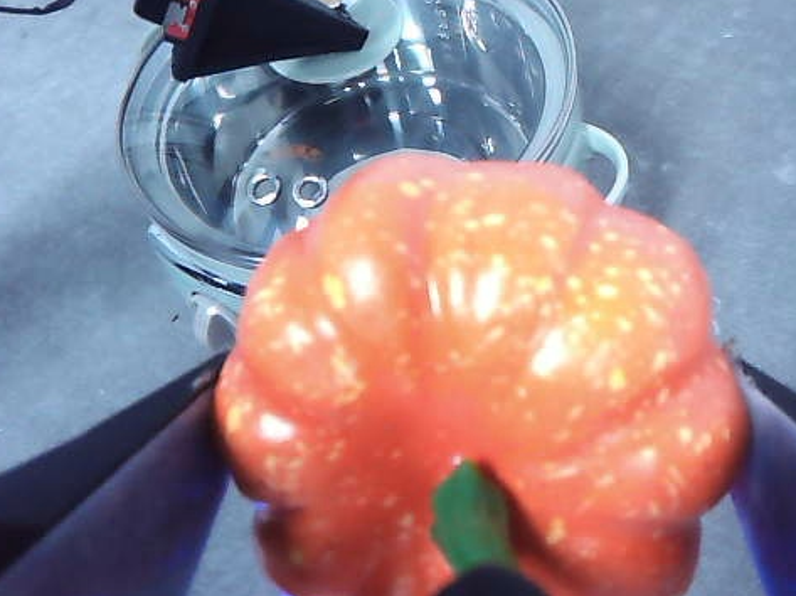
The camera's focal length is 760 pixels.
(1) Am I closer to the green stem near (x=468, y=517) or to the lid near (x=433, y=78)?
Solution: green stem
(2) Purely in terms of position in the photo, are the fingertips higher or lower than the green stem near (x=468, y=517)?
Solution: higher
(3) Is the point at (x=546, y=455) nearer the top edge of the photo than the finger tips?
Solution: no
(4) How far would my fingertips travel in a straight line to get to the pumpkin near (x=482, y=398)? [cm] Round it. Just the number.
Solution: 4
